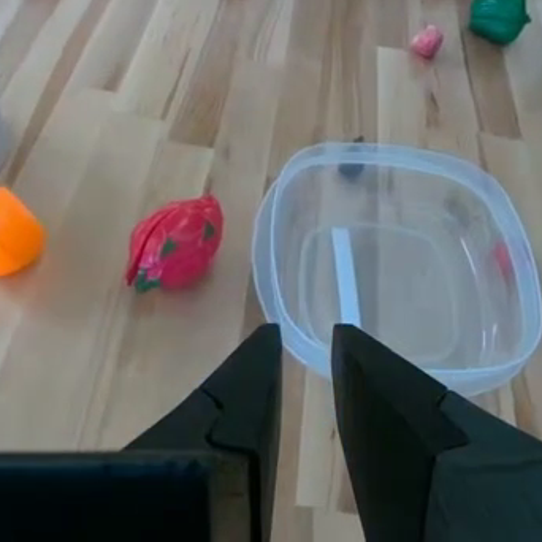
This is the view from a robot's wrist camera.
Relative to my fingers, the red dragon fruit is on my left.
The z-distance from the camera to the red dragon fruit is 0.30 m.
